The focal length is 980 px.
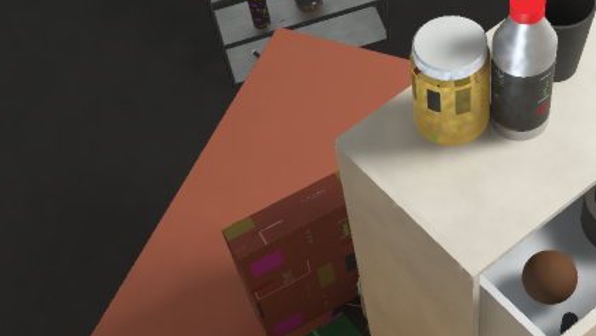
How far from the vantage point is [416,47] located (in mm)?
889

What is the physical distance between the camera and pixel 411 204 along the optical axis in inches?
36.57

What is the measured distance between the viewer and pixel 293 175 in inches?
69.10

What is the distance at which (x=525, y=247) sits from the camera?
3.473ft

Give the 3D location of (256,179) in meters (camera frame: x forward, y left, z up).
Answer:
(1.761, 0.074, -0.021)

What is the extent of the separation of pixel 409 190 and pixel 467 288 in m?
0.109

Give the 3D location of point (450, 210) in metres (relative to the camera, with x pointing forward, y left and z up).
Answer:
(0.919, -0.145, -0.040)

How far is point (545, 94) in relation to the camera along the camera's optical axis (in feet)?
2.971

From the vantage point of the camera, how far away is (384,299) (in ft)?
3.857

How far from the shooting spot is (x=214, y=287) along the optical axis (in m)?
1.646

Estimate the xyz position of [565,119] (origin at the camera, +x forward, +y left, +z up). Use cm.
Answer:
(96.0, -26.4, 4.7)

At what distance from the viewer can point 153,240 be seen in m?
1.718

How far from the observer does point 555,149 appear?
941 mm
